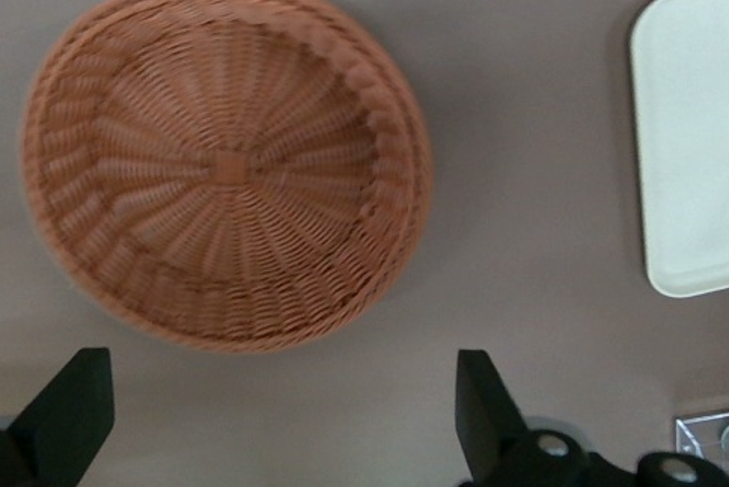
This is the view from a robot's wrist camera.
**How far should the end effector advance along its axis to be level with the basket at (226, 154) in m? Digits only.**
0.29

**Would lining up on the basket at (226, 154) mean heading right?**
No

